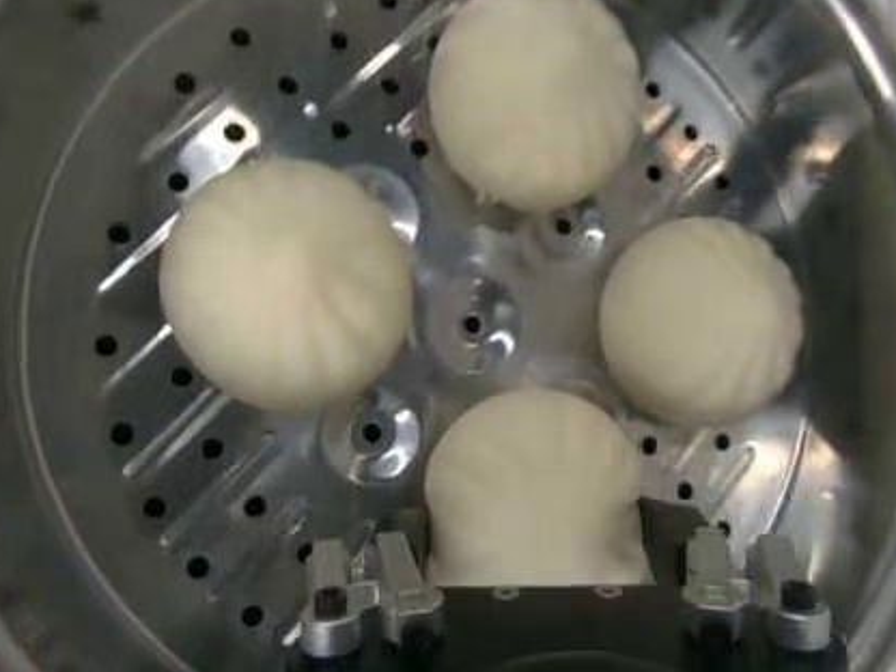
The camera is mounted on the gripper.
depth to the others (centimetres) = 19.3
object width the others (centimetres) = 7.1
